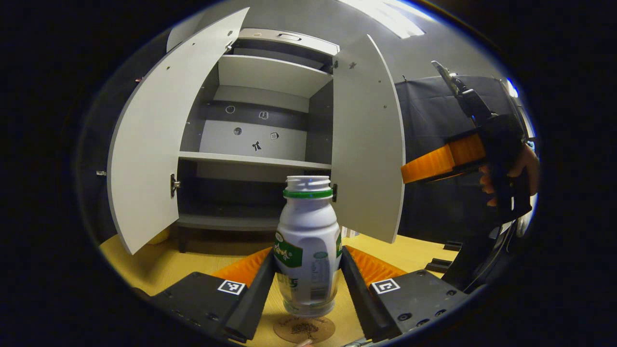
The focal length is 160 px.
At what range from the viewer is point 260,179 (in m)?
0.655

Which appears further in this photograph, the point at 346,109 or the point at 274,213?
the point at 274,213

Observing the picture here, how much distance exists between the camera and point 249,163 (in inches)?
17.14

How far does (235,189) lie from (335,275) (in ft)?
2.002

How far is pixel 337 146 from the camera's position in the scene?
1.585 ft

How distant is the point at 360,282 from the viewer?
0.073m

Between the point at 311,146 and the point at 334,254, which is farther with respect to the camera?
the point at 311,146

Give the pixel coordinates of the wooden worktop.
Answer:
(145, 265)

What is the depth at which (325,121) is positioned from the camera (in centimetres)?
57.7

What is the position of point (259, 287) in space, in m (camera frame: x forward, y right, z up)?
(0.073, -0.032, -0.083)

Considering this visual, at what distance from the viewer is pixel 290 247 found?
0.335ft

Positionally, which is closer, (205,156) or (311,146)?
(205,156)

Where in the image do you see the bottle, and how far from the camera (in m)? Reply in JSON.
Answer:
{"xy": [307, 246], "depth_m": 0.100}

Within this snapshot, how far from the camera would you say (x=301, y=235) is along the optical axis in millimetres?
101

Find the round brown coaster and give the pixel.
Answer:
[303,329]

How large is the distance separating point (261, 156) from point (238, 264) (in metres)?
0.627

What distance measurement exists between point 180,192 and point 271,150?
454 millimetres

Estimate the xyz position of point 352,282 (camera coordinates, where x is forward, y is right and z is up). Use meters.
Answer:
(0.081, 0.031, -0.084)

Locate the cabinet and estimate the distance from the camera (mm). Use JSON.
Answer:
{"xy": [262, 159], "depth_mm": 409}

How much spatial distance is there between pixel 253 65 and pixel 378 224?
0.763m

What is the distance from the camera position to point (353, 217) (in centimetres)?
39.7
